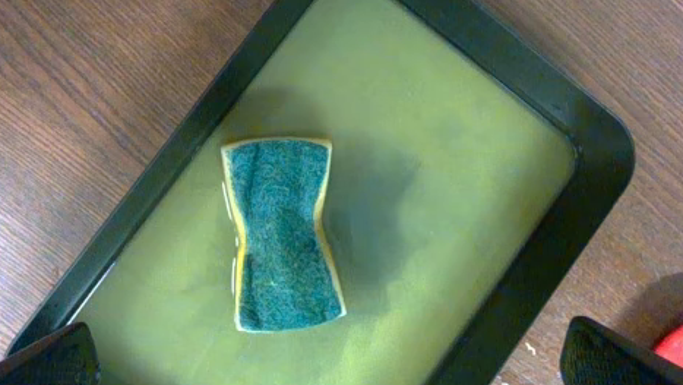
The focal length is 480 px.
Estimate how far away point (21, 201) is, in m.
0.240
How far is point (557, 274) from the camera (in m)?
0.230
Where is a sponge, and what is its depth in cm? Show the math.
Location: (288, 290)
Edge pixels: (275, 137), (291, 329)
Size in the image = √((291 - 275)² + (329 - 137)²) = 193 px
True size ≈ 9.0 cm
Distance = focal length × true size / size in the image = 480 × 9.0 / 193 = 22.4 cm
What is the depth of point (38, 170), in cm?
24.1
